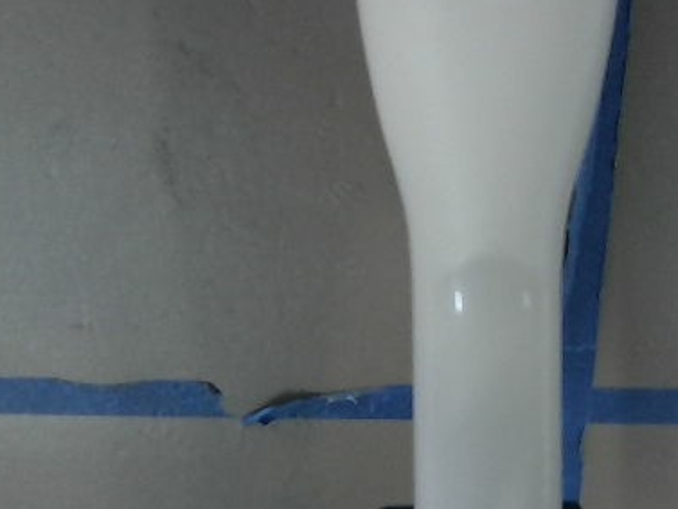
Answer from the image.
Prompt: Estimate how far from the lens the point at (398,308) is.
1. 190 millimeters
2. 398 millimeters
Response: 1

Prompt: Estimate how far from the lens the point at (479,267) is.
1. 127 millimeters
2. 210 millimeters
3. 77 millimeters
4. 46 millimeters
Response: 1

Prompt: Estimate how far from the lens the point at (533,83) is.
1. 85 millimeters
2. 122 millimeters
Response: 2

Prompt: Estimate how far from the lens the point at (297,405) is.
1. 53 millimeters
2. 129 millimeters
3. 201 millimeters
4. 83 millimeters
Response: 3

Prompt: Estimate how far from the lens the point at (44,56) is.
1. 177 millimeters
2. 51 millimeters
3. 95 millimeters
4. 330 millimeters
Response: 1

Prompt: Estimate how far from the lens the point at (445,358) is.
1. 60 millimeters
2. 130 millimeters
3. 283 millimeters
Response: 2

